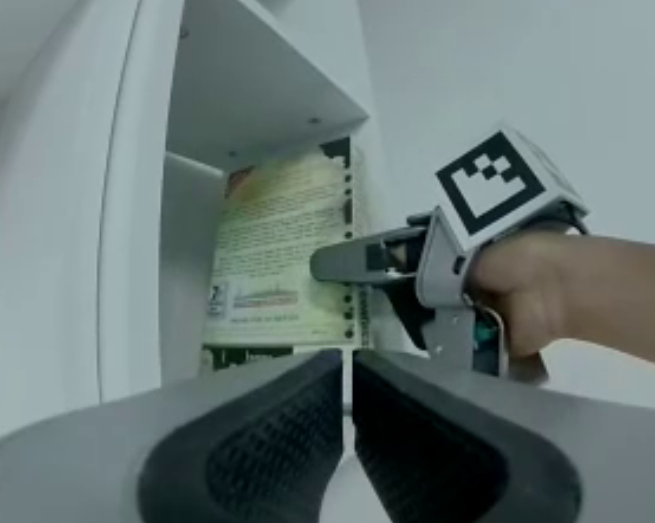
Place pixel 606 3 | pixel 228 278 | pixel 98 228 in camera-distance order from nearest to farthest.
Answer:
pixel 98 228, pixel 228 278, pixel 606 3

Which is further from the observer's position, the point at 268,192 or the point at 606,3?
the point at 606,3

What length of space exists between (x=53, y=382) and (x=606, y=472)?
0.599 ft

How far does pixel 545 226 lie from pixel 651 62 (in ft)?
1.968

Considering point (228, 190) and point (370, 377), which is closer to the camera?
point (370, 377)

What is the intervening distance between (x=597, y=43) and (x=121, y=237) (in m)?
0.790

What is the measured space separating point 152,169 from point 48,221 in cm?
6.4

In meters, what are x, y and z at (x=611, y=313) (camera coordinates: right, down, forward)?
(0.157, 0.036, 0.171)

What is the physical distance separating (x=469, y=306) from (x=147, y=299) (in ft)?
0.558

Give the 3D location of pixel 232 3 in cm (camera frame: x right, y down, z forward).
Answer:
(-6.7, -17.1, 19.7)

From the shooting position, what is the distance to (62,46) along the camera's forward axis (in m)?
0.169

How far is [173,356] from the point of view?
0.383 m

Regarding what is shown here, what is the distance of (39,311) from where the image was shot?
0.144m

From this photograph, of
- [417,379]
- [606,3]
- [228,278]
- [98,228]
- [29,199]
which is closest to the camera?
[417,379]

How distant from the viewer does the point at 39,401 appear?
140 millimetres

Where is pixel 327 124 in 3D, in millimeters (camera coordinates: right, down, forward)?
(-1, -153, 378)

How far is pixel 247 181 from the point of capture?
1.334 feet

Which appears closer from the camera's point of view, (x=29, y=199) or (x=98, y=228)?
(x=98, y=228)

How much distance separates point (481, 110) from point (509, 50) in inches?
5.68

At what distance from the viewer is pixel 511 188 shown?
18.7 cm

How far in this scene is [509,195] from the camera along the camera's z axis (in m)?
0.188

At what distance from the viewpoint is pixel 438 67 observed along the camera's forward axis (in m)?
0.665

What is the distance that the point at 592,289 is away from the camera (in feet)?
0.574
